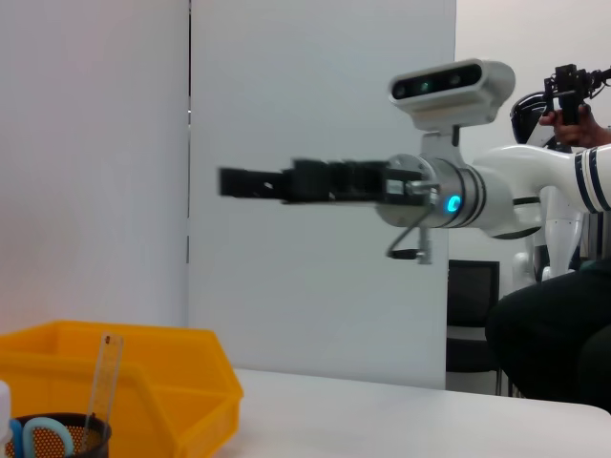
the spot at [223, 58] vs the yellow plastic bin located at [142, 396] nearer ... the yellow plastic bin located at [142, 396]
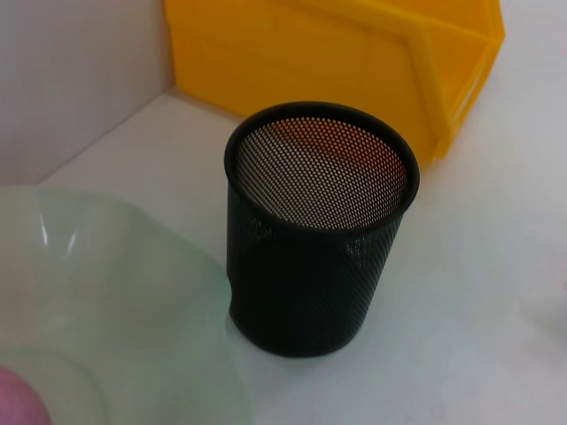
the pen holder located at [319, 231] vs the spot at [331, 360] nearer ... the pen holder located at [319, 231]
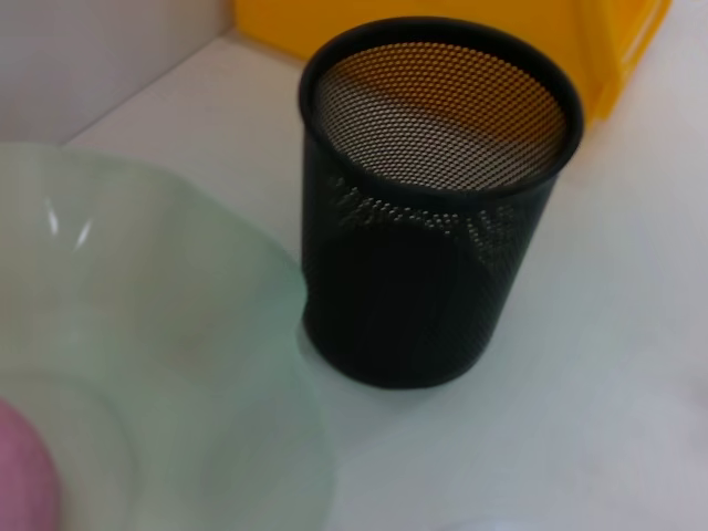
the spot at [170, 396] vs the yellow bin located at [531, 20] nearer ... the spot at [170, 396]
